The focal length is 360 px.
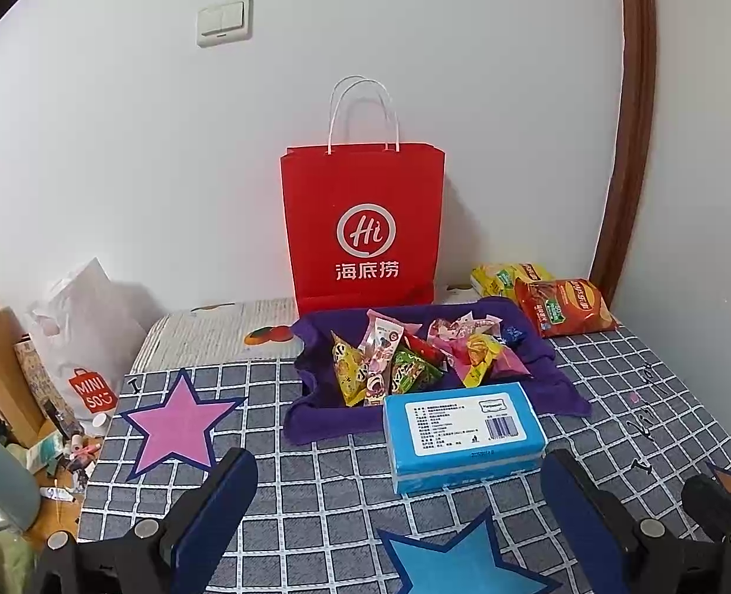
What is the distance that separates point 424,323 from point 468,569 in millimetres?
376

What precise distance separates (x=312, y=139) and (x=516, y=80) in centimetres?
38.3

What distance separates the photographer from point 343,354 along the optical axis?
0.43 m

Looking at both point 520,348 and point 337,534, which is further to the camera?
point 520,348

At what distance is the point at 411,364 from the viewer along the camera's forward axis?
1.364 ft

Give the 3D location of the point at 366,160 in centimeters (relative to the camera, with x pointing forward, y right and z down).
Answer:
(46.9, -0.2, -18.6)

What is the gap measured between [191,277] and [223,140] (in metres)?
0.26

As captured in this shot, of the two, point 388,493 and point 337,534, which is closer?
point 337,534

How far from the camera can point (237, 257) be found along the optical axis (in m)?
0.63

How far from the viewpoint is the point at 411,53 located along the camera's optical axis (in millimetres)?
500

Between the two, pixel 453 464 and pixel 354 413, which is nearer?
pixel 453 464

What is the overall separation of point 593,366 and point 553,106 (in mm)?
497

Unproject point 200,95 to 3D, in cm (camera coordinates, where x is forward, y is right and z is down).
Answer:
(47.9, -27.0, -33.6)

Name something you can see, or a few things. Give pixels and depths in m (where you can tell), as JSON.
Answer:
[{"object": "pink star", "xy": [175, 422], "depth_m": 0.401}, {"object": "orange chip bag", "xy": [567, 303], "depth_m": 0.546}, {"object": "yellow bag", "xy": [502, 278], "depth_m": 0.615}, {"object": "red paper bag", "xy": [361, 224], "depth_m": 0.513}, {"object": "purple cloth", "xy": [323, 412], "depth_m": 0.378}, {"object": "white Miniso bag", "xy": [84, 342]}]

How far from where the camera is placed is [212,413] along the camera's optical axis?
1.373 ft

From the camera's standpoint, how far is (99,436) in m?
0.51

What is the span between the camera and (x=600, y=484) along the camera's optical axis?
300 mm

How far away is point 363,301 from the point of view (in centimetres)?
58.0
